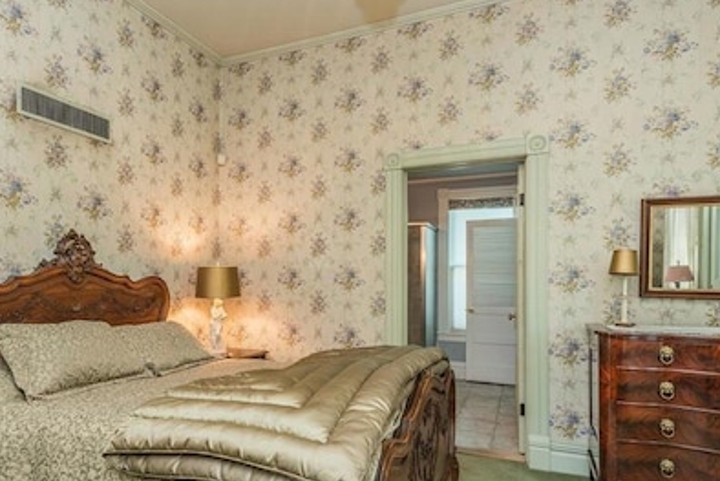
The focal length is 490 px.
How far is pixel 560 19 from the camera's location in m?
3.29

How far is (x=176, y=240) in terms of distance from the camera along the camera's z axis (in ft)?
11.6

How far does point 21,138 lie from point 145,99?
3.25 ft

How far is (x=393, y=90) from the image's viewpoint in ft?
12.0

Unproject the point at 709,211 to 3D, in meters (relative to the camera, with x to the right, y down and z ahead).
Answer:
(1.93, -0.15, 2.91)

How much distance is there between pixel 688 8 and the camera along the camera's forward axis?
3.06 metres

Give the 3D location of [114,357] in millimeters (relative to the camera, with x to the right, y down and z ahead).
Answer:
(-1195, 569, 2232)

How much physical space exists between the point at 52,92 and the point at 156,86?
0.87 metres

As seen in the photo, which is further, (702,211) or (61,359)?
(702,211)

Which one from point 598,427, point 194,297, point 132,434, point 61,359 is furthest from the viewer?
point 194,297

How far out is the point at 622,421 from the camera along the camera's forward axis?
8.27ft

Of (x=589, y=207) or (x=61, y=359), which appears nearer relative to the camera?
(x=61, y=359)

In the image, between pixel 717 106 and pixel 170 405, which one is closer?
pixel 170 405

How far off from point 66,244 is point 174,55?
5.67ft

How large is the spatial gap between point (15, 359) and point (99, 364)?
13.3 inches

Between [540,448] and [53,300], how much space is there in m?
3.04

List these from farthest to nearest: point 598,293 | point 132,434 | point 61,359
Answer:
point 598,293, point 61,359, point 132,434

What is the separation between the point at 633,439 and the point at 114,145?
11.1 feet

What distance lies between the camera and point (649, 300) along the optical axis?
9.80 feet

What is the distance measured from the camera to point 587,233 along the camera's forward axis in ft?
10.3

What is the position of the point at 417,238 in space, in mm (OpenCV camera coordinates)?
(654, 1, 5880)

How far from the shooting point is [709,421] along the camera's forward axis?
242cm

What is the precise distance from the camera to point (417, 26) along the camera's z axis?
3.61m
